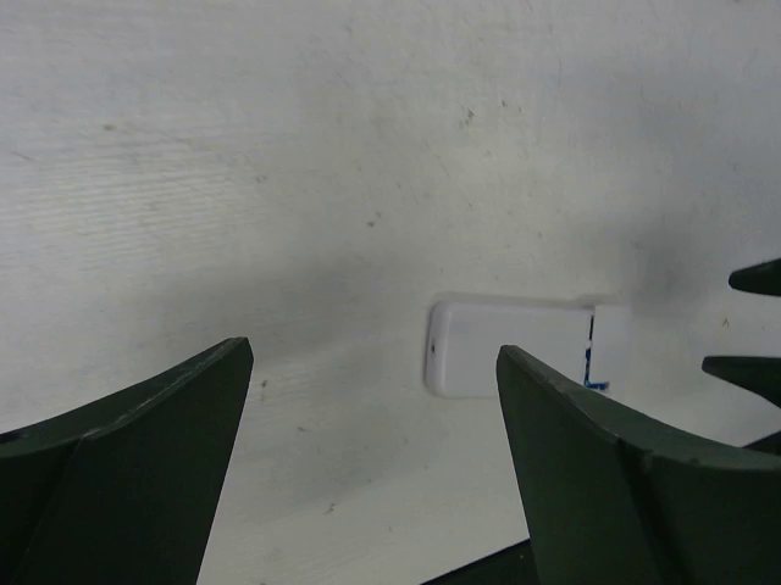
| the remote seen at (513,327) left/right of gripper | right |
| depth at the remote seen at (513,327) | 27.9cm |
